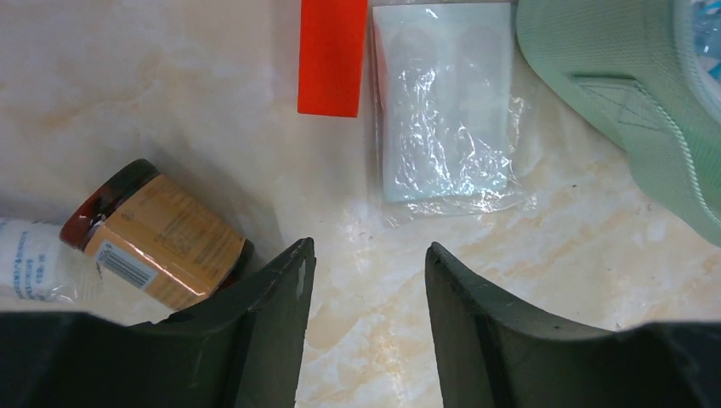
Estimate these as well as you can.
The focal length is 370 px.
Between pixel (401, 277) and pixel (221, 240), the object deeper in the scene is pixel (401, 277).
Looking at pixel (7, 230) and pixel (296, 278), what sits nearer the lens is pixel (296, 278).
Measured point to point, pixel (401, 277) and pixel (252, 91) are 12.9 centimetres apart.
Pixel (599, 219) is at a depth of 22.0 centimetres.
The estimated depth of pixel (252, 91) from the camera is 16.9 centimetres.
